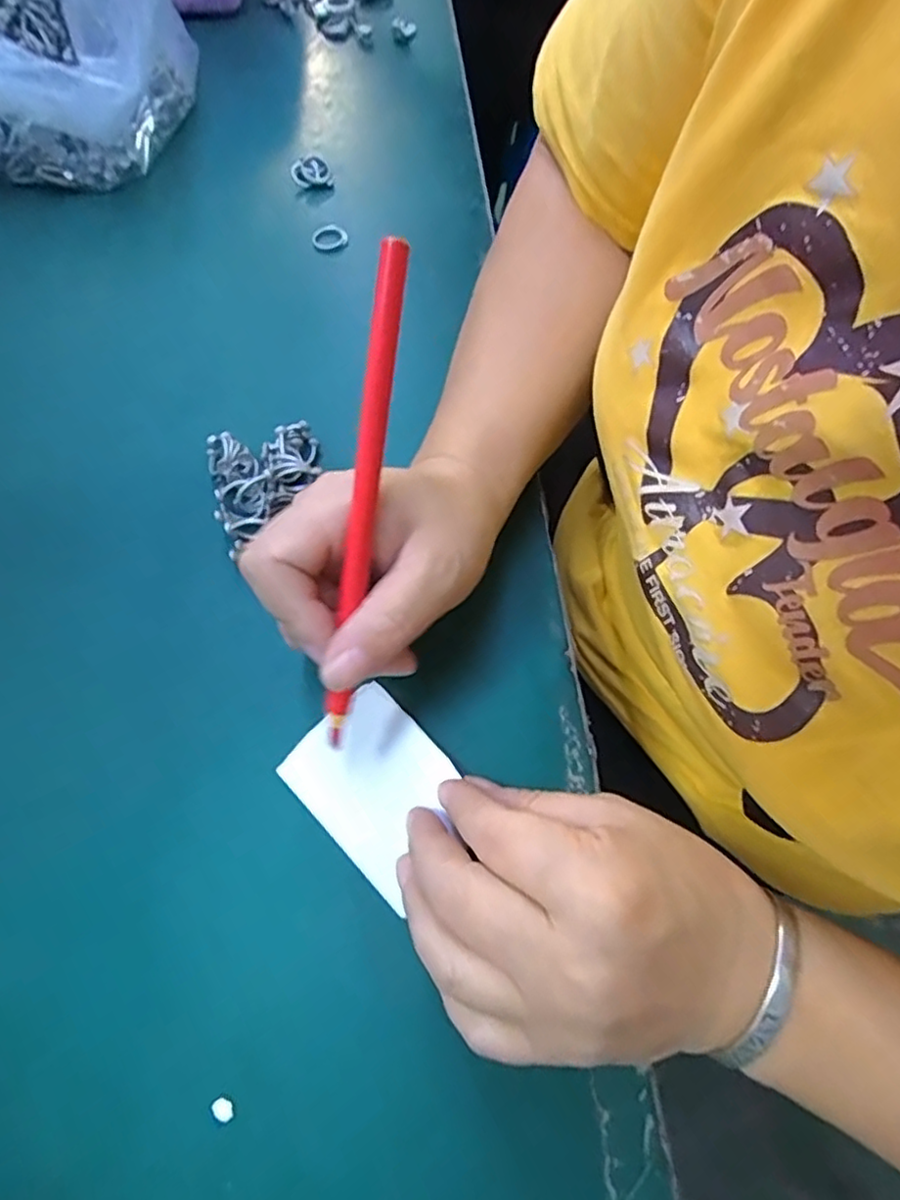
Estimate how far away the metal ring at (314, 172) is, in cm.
41.2
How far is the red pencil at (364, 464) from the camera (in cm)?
21.0
